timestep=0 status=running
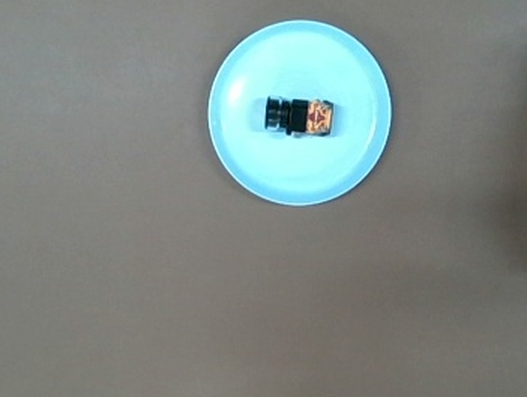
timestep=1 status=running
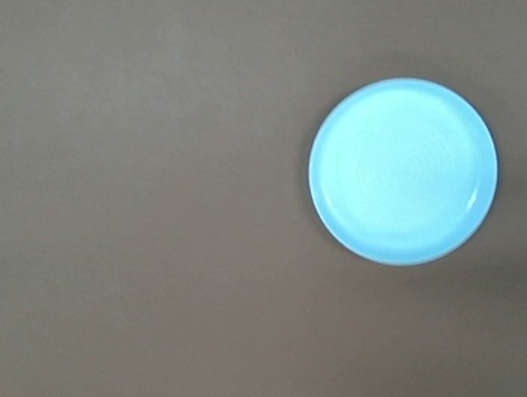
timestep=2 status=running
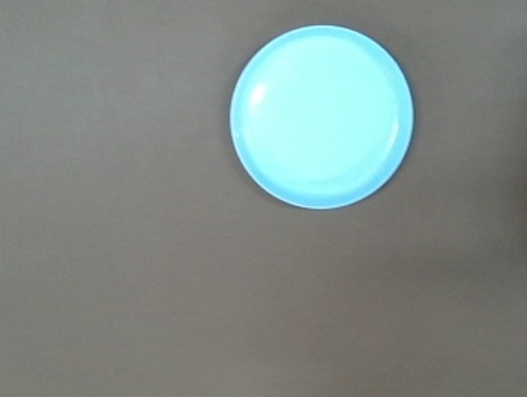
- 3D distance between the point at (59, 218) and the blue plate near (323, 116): 31.5 cm
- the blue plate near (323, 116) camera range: 61.0 cm
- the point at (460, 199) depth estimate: 61.9 cm
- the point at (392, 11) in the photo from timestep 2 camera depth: 59.9 cm
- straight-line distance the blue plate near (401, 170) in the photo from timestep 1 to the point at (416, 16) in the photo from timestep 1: 15.5 cm
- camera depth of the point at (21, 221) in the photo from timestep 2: 66.0 cm
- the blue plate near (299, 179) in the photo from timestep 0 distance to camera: 61.6 cm
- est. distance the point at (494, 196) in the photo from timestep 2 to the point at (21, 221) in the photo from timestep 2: 52.3 cm
